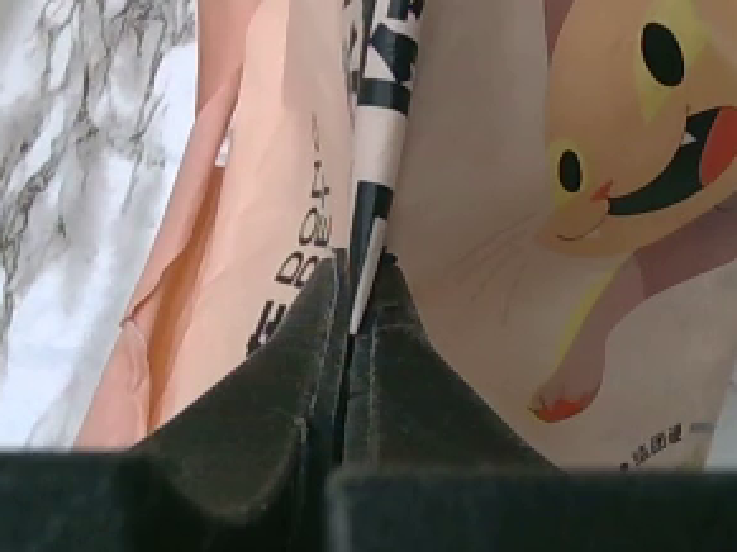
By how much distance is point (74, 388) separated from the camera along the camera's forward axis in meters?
0.338

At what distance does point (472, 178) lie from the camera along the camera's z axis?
0.461 feet

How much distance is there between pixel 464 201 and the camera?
0.465 ft

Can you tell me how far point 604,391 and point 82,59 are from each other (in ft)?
0.794

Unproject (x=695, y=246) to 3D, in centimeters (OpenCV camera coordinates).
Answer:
(6.4, -0.6, 19.2)

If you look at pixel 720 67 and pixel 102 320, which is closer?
pixel 720 67

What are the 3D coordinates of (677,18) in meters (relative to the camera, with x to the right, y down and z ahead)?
(0.051, -0.043, 0.159)

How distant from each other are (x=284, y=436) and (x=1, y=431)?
286 millimetres

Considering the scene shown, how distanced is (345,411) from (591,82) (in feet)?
0.257

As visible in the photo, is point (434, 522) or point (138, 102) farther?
point (138, 102)

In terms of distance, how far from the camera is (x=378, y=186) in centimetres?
11.9

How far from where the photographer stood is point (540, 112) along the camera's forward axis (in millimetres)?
146

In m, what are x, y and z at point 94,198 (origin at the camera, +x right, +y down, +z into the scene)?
(-0.094, -0.027, 0.345)

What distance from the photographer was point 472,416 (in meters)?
0.092

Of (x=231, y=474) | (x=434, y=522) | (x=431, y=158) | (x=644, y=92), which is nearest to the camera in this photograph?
(x=434, y=522)

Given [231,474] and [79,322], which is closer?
[231,474]

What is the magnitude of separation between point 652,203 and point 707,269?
0.107ft

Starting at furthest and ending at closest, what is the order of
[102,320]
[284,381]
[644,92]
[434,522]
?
[102,320] → [644,92] → [284,381] → [434,522]

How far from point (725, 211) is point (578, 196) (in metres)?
0.050

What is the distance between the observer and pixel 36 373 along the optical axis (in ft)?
1.128

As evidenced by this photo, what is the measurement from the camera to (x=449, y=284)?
0.487ft

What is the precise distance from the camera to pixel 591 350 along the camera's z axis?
0.184 meters

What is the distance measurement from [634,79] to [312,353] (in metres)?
0.078
